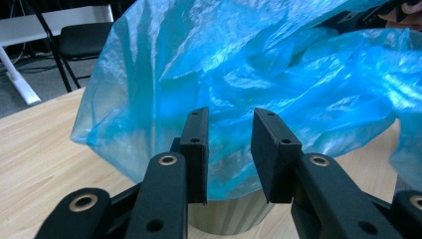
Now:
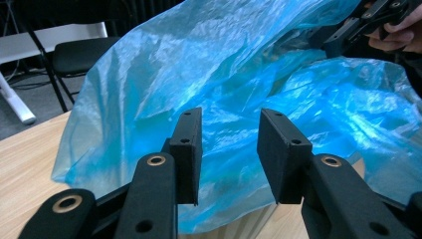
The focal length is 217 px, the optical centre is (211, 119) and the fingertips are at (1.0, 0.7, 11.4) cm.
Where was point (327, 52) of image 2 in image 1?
[341, 30]
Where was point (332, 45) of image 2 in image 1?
[346, 25]
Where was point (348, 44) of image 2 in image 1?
[363, 24]
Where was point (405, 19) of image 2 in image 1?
out of view
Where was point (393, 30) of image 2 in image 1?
[411, 11]
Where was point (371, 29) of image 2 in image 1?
[388, 10]
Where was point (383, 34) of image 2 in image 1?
[400, 16]
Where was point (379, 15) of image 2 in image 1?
out of view
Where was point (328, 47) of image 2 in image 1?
[343, 26]
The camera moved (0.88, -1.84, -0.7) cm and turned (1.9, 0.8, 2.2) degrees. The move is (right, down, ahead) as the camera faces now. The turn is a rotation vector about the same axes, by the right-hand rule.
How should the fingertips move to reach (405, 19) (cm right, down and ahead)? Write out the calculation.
Match in image 1: out of view, so can't triangulate
Estimated depth: about 23.3 cm
Right of the camera: about 21.1 cm
Down from the camera: about -10.9 cm
From the fingertips = (right, down, depth) - fingertips = (21.1, -10.9, 23.3) - (1.0, 0.7, 11.4) = (20.1, -11.6, 11.9) cm
Between the fingers? no
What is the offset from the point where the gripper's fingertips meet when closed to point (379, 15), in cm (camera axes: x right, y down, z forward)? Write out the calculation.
Match in image 1: out of view, so can't triangulate
Estimated depth: about 22.9 cm
Right of the camera: about 18.0 cm
Down from the camera: about -11.1 cm
From the fingertips = (right, down, depth) - fingertips = (18.0, -11.1, 22.9) - (1.0, 0.7, 11.4) = (17.0, -11.8, 11.5) cm
Between the fingers? no
